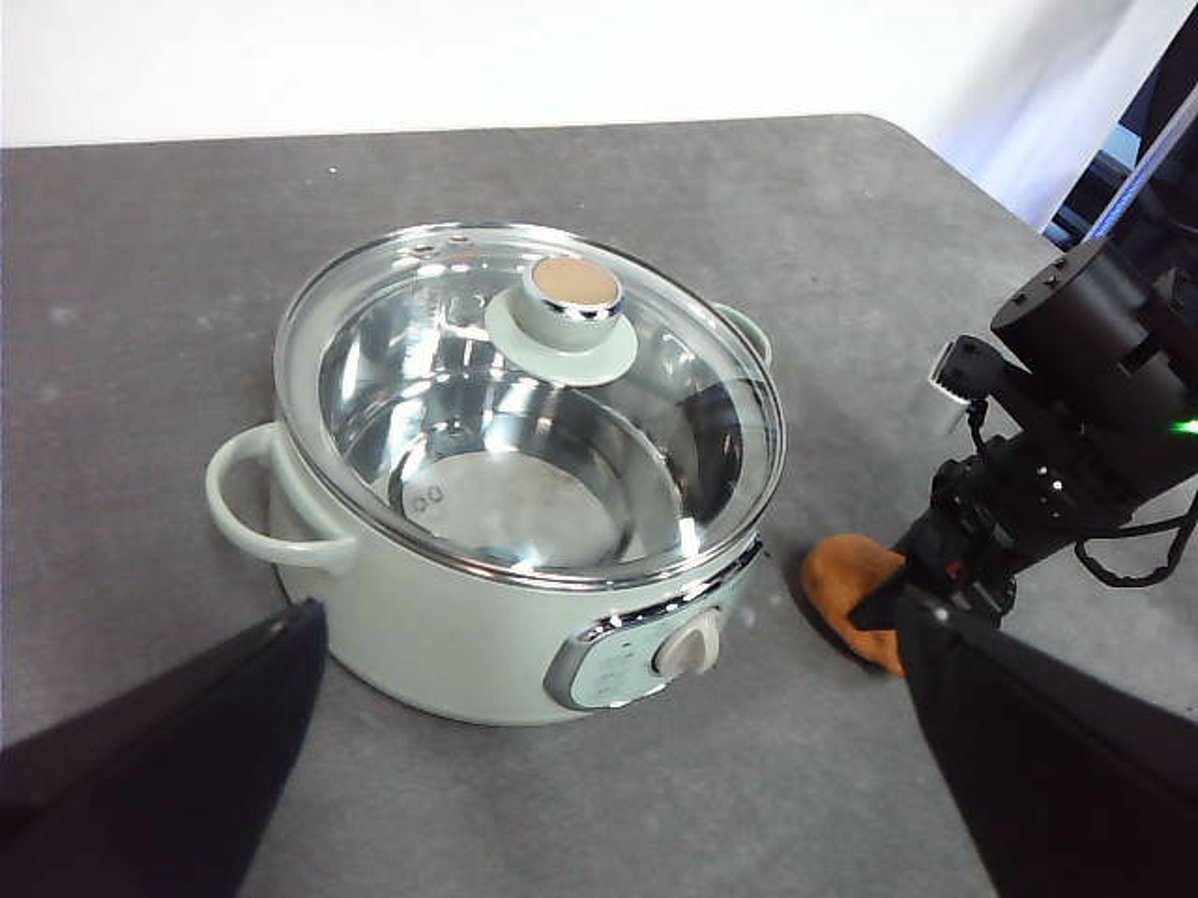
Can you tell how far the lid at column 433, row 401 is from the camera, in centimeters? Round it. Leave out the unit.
48

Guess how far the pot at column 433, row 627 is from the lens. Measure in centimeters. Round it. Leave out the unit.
35

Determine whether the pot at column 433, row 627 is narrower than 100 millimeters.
no

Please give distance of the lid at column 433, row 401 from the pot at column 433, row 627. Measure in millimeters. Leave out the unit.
173

